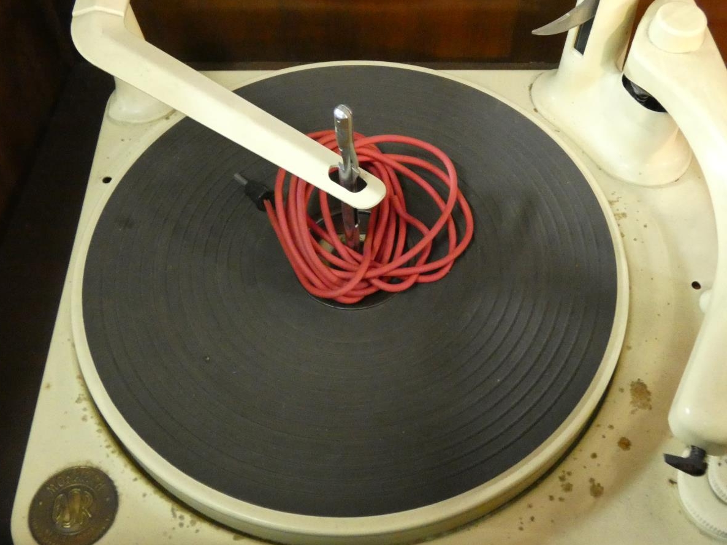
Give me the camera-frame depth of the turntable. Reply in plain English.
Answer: From the look of it, the turntable is 49.5 centimeters from the camera.
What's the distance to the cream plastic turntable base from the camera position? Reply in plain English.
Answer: The depth of the cream plastic turntable base is 47.5 centimeters.
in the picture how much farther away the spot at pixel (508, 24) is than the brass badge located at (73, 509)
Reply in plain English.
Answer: The front-to-back separation from the brass badge located at (73, 509) back to the spot at pixel (508, 24) is 16.6 centimeters.
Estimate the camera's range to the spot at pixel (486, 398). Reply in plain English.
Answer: The z-distance from the camera to the spot at pixel (486, 398) is 48.7 centimeters.
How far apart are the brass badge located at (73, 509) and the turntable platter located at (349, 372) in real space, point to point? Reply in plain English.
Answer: The turntable platter located at (349, 372) lies at a distance from the brass badge located at (73, 509) of about 12.8 centimeters.
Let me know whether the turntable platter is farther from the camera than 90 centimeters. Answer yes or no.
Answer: no
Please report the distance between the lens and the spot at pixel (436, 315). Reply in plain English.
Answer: The spot at pixel (436, 315) has a depth from the camera of 51.4 centimeters.
